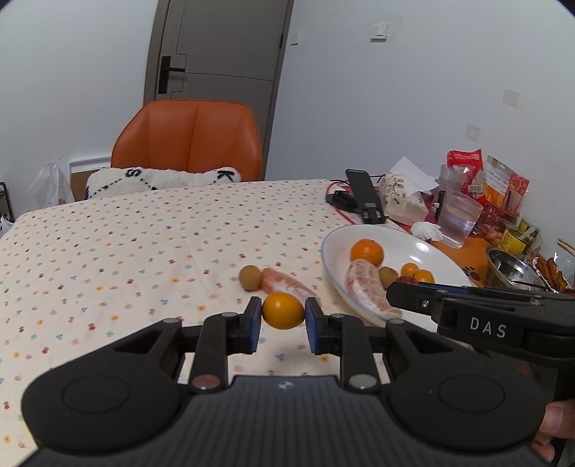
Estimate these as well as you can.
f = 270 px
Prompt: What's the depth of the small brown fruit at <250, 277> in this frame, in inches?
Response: 10.7 inches

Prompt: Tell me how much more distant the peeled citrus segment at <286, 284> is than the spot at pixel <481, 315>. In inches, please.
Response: 6.7 inches

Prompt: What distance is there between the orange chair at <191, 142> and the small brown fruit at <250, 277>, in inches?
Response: 26.0 inches

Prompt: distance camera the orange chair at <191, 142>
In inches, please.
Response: 30.3 inches

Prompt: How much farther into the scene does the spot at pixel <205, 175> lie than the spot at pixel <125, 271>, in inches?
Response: 17.7 inches

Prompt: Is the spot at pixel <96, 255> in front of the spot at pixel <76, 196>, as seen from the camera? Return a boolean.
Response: true

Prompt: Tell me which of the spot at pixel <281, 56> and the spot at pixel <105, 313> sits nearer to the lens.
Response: the spot at pixel <105, 313>

